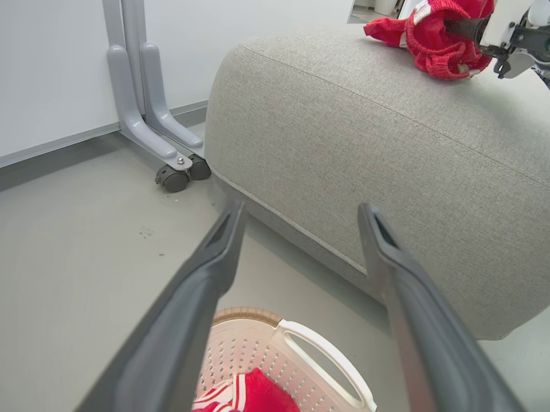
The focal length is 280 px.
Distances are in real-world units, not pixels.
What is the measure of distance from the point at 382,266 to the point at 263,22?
2.925 ft

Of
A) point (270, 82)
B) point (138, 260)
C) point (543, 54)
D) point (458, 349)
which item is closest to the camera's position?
point (458, 349)

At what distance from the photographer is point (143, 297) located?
1.428 feet

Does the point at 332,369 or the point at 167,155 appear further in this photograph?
the point at 167,155

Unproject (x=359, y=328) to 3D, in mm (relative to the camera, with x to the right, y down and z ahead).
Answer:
(140, 202, 459)

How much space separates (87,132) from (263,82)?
420 millimetres

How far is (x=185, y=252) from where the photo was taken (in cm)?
50.2

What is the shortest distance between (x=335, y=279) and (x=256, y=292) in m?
0.15

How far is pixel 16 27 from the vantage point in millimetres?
406

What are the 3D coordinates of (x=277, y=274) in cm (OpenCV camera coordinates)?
(0.4, 12.2, 50.4)

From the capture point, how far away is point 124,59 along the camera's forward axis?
54.5 centimetres

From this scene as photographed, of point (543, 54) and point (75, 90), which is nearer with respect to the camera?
point (543, 54)

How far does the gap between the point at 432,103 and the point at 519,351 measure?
1.597ft

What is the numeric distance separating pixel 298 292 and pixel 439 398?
449 millimetres

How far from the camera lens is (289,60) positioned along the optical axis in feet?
1.19

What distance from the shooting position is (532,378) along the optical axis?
1.422 feet

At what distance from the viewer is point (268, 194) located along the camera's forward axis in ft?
1.43

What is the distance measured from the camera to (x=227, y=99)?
413 millimetres

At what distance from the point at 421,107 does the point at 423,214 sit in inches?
4.77

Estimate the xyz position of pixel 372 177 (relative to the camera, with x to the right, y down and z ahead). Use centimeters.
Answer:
(11.5, -3.4, 32.4)

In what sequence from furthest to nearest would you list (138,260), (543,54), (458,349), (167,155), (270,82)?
1. (167,155)
2. (138,260)
3. (270,82)
4. (543,54)
5. (458,349)

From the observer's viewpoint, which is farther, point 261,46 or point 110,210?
point 110,210

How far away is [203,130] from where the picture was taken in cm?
75.9
